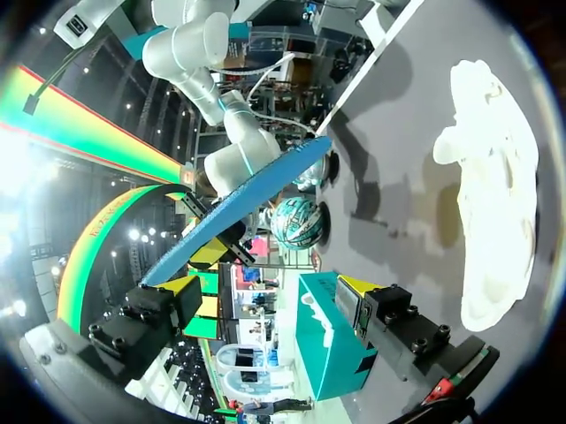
- further back: point <312, 362> or point <332, 338>: Point <312, 362>.
- point <258, 108> camera depth: 2.404 meters.
- point <355, 95> depth value: 0.456 meters.
- more distant: point <366, 270> or point <128, 266>: Point <128, 266>.
- Distance (point <122, 248>, point <332, 338>): 5.591 meters.
- point <122, 248> camera depth: 3.747 meters.
